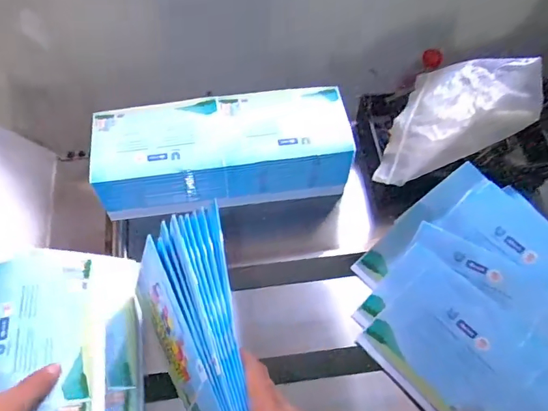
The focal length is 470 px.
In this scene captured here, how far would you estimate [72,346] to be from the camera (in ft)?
1.507

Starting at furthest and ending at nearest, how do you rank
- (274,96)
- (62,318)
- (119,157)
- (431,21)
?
(431,21) → (274,96) → (119,157) → (62,318)

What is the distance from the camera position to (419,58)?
2.675 feet

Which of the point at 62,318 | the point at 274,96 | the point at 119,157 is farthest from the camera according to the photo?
the point at 274,96

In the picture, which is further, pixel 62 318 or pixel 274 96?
pixel 274 96

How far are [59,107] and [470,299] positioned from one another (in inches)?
28.54

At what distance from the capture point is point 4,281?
0.482m

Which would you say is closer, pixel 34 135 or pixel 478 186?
pixel 478 186

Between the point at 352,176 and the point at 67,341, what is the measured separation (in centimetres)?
47.1

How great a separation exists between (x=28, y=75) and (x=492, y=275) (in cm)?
75.7

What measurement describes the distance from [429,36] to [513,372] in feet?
1.790

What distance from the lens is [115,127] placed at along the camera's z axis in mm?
582

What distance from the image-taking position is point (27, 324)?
1.493 feet

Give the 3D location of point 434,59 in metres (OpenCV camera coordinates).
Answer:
(0.262, -0.235, 0.786)

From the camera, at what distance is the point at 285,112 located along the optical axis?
59.6 cm

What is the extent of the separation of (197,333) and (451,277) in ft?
0.983

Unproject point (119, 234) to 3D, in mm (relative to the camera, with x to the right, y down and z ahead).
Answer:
(-201, 39, 609)

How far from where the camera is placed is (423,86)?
0.627m

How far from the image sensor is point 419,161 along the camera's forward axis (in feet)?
1.806

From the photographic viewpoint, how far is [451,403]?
0.468 m

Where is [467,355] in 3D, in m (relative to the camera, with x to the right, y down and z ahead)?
(0.207, 0.161, 0.485)

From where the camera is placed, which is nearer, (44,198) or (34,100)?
(44,198)

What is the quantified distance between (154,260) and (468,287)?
0.347m
